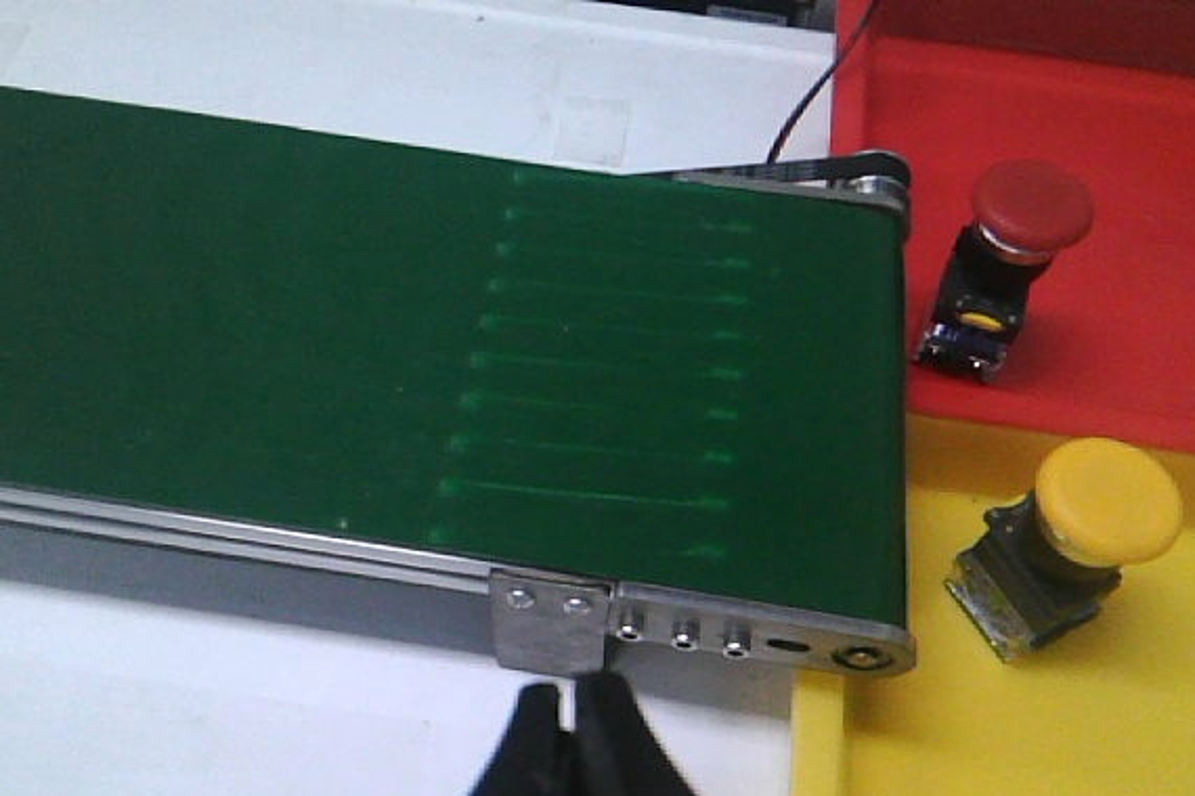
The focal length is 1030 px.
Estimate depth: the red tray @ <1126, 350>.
Roughly 0.401 m
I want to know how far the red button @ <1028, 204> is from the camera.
Roughly 0.334 m
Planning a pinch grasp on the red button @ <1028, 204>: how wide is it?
Roughly 0.037 m
